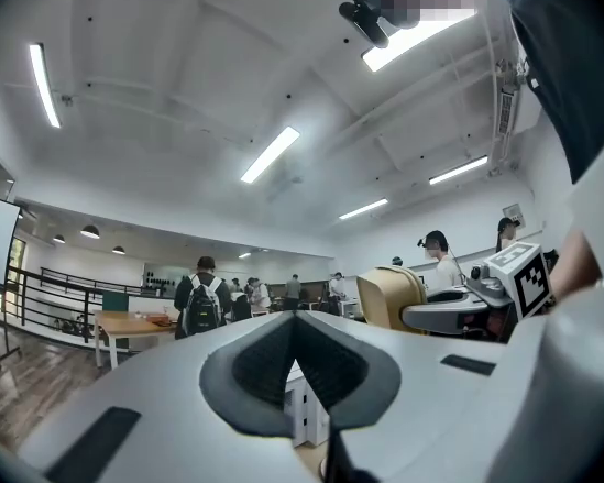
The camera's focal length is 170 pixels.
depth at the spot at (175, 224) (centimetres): 262
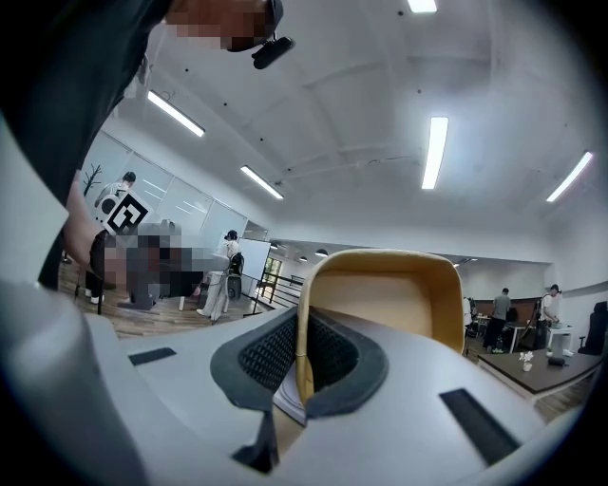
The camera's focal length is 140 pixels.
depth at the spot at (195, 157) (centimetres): 276
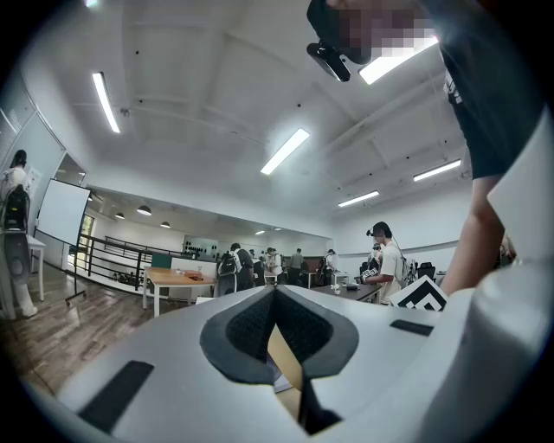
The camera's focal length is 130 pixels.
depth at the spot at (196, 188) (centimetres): 294
